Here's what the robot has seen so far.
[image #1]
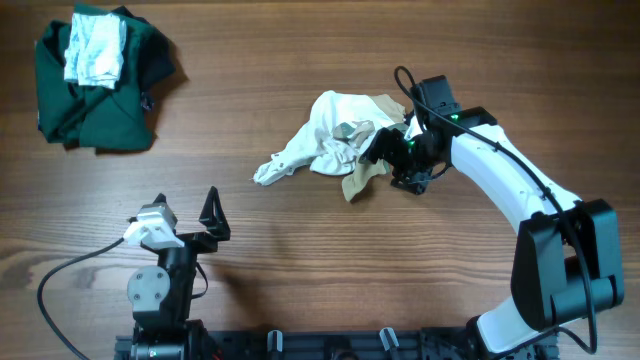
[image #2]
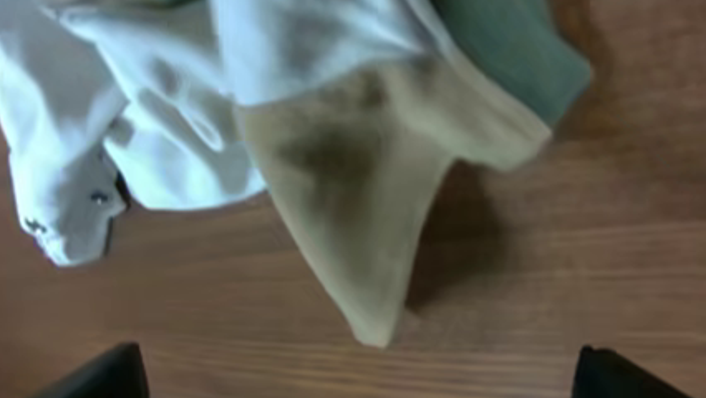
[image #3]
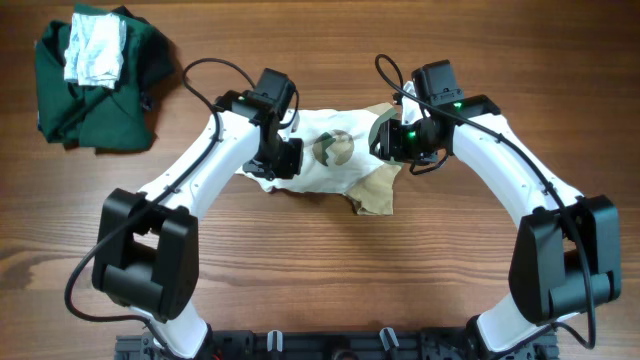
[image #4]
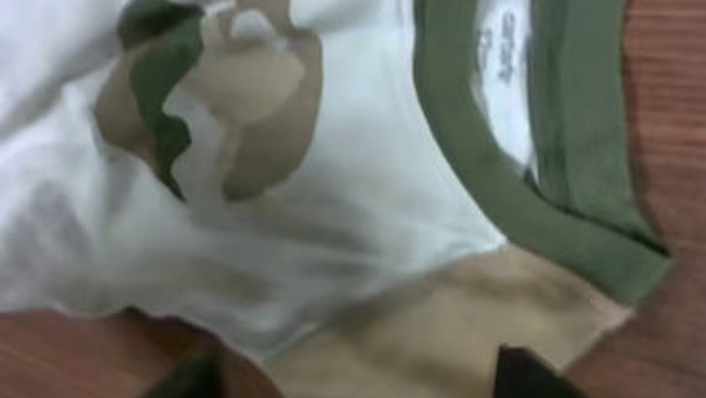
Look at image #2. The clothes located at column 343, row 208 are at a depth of 127 mm.
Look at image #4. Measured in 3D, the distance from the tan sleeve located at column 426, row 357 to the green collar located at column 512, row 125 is 84 mm.
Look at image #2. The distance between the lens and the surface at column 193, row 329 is 282 mm.
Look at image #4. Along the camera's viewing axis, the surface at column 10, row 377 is 310 mm out.
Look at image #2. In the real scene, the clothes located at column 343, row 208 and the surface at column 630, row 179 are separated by 68 mm, point to point.
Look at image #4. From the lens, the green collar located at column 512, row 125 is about 149 mm away.
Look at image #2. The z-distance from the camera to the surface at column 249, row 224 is 209 mm.
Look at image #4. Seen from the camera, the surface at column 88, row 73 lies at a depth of 217 mm.
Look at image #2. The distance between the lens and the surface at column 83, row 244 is 256 mm.
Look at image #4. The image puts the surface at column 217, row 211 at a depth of 206 mm.
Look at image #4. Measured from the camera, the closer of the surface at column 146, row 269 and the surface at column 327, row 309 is the surface at column 327, row 309.
